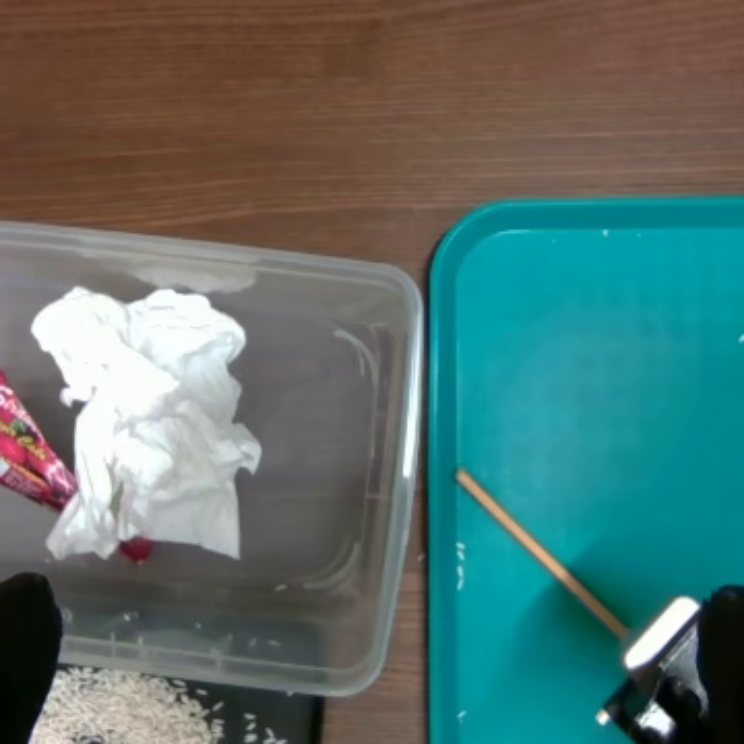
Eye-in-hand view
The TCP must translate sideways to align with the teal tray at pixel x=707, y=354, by 0.187 m right.
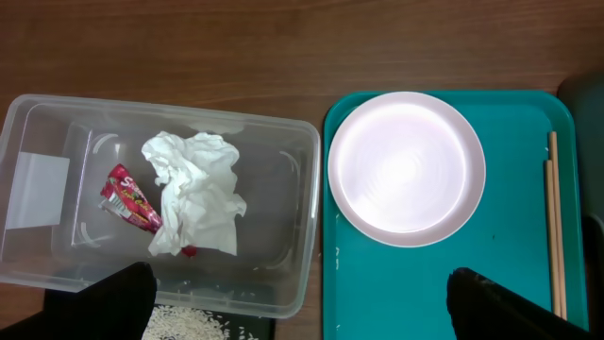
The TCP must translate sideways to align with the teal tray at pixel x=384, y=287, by 0.100 m right.
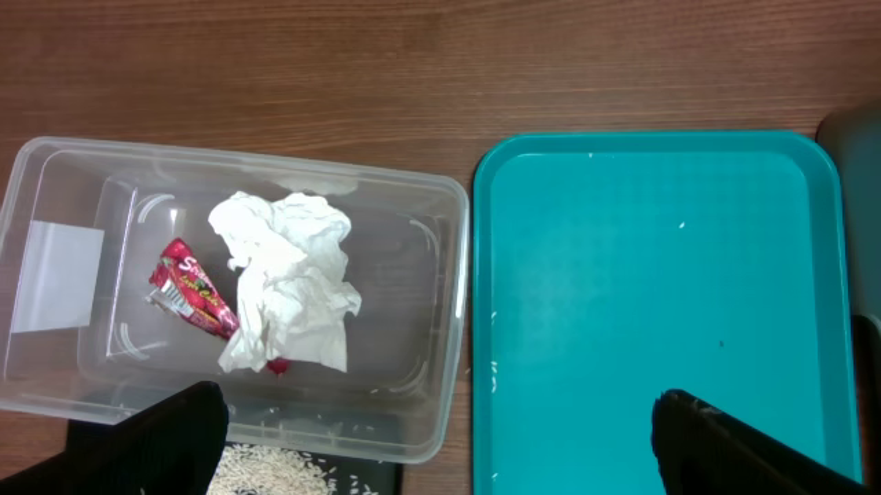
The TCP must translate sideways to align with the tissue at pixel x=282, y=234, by 0.125 m left.
